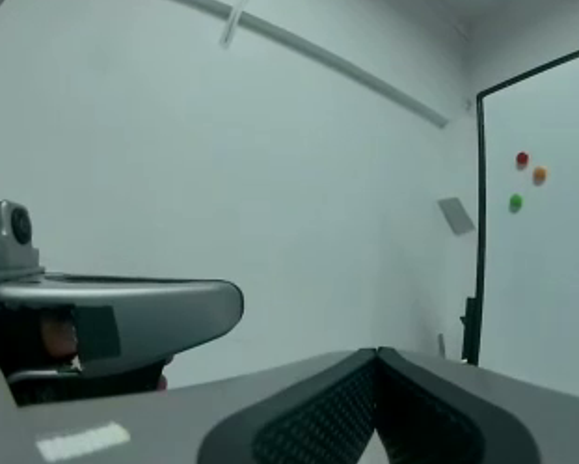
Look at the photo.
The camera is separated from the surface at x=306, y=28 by 108.7 centimetres.
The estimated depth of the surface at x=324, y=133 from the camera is 111.5 centimetres.
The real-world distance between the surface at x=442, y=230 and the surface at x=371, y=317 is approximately 58.1 centimetres.
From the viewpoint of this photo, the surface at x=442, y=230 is 125.1 centimetres away.
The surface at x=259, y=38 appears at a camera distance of 107.1 centimetres.
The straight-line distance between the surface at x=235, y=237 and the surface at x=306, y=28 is 92.5 centimetres.
